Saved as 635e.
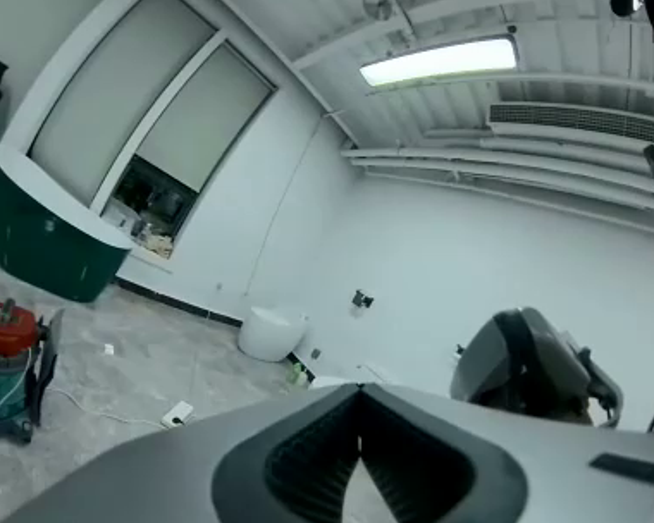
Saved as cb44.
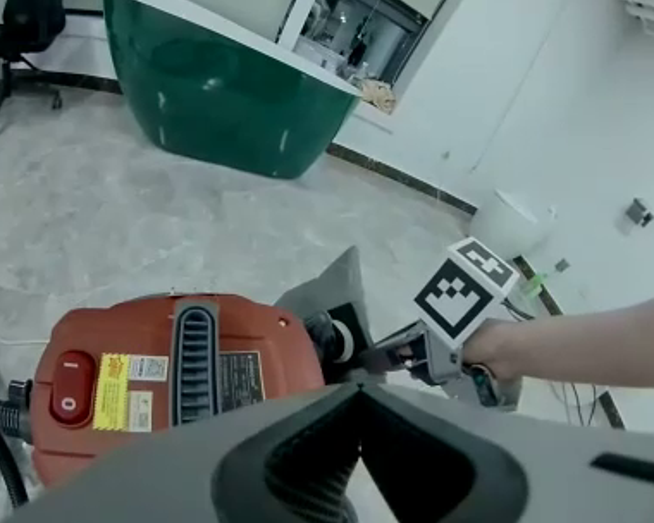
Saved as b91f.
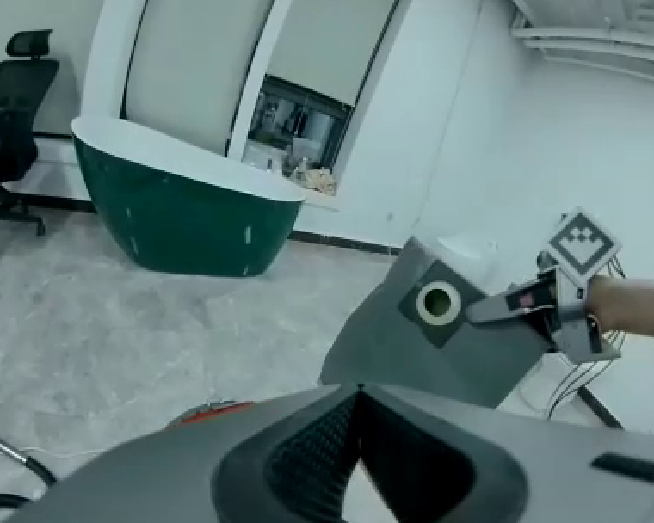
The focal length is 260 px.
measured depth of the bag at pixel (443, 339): 1.0 feet
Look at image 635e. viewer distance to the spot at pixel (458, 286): 6.6 feet
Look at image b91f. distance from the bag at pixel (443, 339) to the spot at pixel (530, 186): 7.9 feet
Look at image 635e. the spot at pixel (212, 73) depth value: 7.2 feet
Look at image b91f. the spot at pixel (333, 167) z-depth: 6.9 feet
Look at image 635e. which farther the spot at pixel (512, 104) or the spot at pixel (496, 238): the spot at pixel (496, 238)
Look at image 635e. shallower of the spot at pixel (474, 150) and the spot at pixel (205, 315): the spot at pixel (474, 150)
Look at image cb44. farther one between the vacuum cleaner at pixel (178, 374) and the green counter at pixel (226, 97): the green counter
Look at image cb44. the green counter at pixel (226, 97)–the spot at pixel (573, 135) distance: 8.5 feet
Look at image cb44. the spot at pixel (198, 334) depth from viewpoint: 0.6 feet
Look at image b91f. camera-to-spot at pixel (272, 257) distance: 5.1 feet
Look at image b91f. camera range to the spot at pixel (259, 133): 6.0 feet
